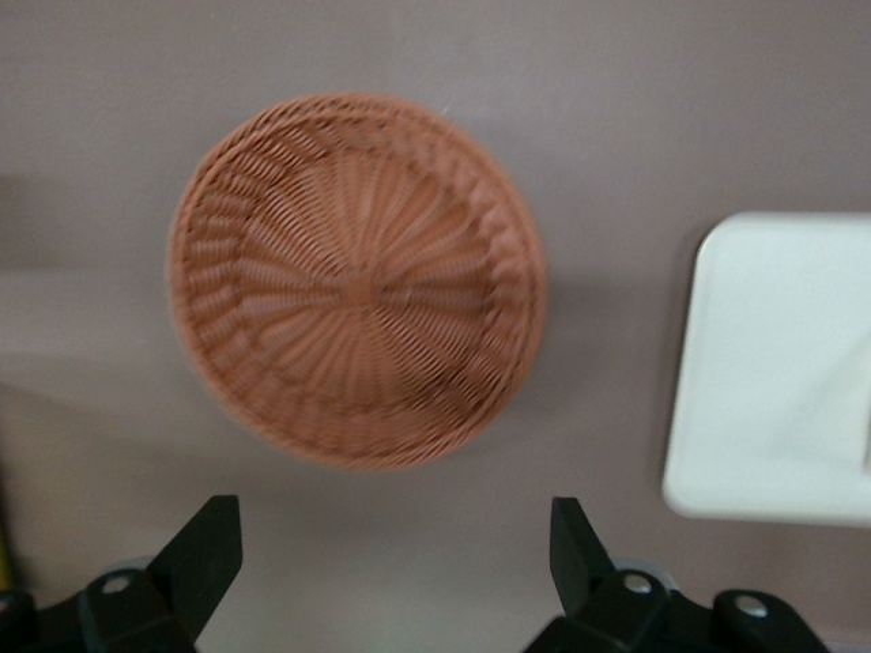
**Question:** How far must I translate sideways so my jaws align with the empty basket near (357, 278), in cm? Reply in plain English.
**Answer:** Centering the tool tip on the empty basket near (357, 278) calls for a sideways translation of 5.5 cm left.

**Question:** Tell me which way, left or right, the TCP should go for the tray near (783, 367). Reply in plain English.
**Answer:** To line up with the tray near (783, 367), the gripper must shift right.

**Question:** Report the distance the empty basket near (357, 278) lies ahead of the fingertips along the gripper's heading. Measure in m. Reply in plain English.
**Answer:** Counting only the direction the gripper points, the empty basket near (357, 278) is ahead of the jaw tips by 0.292 m.

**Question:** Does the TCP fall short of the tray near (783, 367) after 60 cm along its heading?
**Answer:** no

